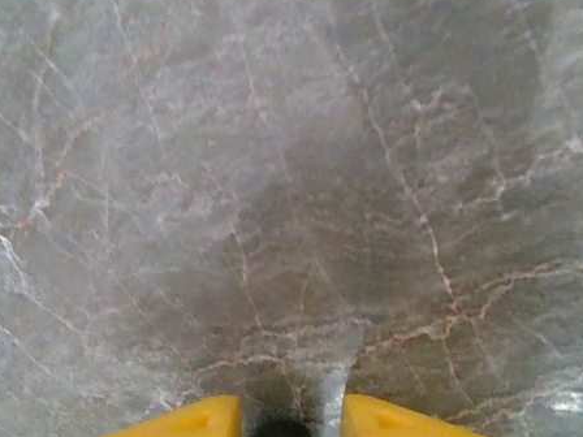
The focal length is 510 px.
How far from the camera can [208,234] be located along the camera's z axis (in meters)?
0.086

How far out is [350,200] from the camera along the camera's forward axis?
7.8 cm

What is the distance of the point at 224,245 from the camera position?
3.38 inches

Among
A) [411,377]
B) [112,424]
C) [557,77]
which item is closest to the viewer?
[557,77]

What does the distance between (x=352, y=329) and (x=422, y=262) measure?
0.017 m

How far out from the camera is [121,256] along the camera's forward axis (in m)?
0.092

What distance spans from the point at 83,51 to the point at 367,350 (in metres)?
0.067

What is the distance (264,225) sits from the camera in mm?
83

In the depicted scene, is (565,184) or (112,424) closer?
(565,184)

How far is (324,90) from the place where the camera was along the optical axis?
7.3 cm

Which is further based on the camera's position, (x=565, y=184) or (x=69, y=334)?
(x=69, y=334)

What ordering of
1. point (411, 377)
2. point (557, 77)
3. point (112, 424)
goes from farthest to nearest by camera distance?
point (112, 424), point (411, 377), point (557, 77)

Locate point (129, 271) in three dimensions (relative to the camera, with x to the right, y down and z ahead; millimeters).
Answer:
(-30, 10, 93)

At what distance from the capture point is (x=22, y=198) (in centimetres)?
9.3

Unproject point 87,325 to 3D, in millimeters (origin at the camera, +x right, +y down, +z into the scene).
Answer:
(-40, 21, 100)

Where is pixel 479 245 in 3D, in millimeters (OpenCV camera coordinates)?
(28, 4, 76)

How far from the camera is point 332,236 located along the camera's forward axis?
8.1cm

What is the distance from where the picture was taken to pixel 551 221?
0.236 feet

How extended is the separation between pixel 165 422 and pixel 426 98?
62 mm

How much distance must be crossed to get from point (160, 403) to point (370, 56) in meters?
0.078

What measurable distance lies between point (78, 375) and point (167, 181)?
0.050 meters

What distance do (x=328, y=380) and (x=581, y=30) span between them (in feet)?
0.217
